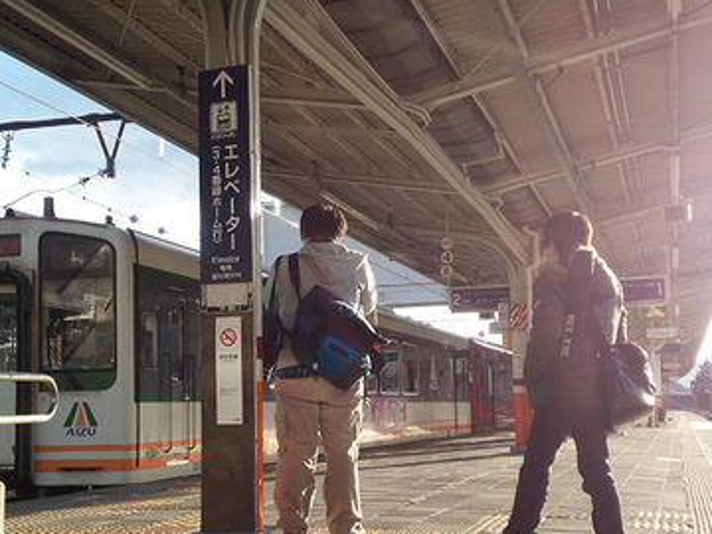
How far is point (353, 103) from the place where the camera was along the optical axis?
9.54 meters

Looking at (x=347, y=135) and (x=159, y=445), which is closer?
(x=159, y=445)

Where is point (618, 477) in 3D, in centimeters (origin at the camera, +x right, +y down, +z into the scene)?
(297, 240, 964)

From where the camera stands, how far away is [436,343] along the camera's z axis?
69.0 feet

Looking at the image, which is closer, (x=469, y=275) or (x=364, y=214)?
(x=364, y=214)

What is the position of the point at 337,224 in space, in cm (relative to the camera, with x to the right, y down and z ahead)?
(-11, -23, 478)

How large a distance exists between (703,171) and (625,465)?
19.0ft

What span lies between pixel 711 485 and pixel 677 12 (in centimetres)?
478

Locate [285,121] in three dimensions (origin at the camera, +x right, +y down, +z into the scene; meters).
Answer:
(-0.92, -1.88, 11.30)

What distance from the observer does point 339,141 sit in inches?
472

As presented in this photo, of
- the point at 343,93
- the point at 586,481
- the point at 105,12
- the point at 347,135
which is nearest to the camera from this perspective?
the point at 586,481

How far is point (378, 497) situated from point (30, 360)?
389cm

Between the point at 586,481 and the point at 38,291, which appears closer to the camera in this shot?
the point at 586,481

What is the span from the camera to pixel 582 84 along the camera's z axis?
10.7 meters

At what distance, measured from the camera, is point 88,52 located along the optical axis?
8.74m

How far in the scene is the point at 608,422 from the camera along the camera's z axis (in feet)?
13.4

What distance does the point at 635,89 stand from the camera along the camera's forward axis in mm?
10982

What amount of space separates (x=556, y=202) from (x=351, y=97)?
8.03 m

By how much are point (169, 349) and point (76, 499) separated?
244cm

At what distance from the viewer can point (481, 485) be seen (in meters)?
8.45

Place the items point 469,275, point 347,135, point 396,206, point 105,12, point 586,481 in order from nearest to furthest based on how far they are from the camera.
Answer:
point 586,481 < point 105,12 < point 347,135 < point 396,206 < point 469,275

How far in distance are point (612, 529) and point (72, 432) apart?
6.48 meters

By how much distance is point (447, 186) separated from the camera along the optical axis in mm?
12936
